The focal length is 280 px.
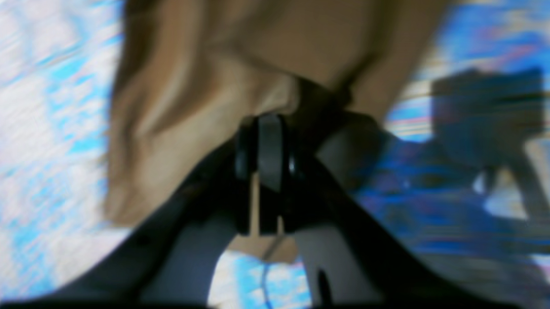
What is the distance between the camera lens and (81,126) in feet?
0.951

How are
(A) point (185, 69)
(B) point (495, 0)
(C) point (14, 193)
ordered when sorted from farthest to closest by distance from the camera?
(C) point (14, 193) → (A) point (185, 69) → (B) point (495, 0)

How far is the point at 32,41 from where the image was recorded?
29.9 centimetres

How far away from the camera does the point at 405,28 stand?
0.517 ft

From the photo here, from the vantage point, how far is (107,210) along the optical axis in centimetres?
29.9

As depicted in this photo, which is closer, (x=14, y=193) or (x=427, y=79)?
(x=427, y=79)

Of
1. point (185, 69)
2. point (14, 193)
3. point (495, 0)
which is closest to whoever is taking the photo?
point (495, 0)

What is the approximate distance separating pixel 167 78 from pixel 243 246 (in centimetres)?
15.5

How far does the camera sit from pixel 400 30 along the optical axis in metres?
0.159

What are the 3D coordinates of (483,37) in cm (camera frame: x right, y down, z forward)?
(10.7, -6.0, 14.4)

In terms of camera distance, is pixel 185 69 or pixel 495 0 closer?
pixel 495 0

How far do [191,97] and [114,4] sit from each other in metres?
0.113

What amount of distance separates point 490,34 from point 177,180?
0.241 m

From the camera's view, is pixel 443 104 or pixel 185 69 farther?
pixel 185 69

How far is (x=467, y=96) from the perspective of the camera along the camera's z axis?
152 mm

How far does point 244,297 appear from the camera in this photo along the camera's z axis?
24.4 centimetres

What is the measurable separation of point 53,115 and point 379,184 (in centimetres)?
34.8

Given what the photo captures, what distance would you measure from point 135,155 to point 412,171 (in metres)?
0.236

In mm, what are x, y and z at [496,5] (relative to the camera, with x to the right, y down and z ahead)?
(110, -74, 139)

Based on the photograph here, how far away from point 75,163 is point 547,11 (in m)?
0.401

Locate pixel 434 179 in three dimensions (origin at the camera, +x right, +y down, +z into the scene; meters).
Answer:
(0.094, 0.015, 0.166)

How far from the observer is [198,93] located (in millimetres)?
226

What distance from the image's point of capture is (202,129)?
230 mm
